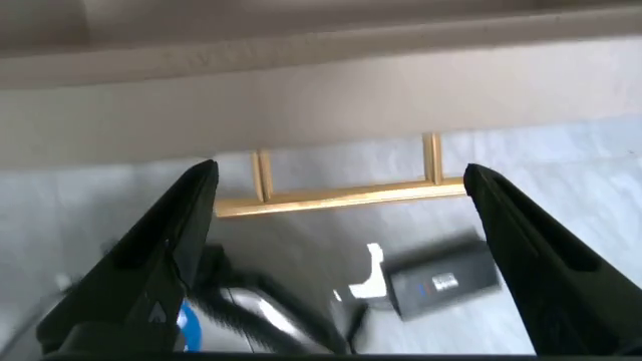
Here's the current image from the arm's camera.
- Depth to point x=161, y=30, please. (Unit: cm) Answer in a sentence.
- The camera is separated from point x=161, y=30 by 24.2 cm.
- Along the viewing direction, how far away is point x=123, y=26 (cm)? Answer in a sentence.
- The estimated depth of point x=123, y=26 from the camera is 24.1 cm.
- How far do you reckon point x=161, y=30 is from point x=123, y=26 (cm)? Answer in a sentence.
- A string stretched from point x=161, y=30 to point x=123, y=26 would measure 2.7 cm.
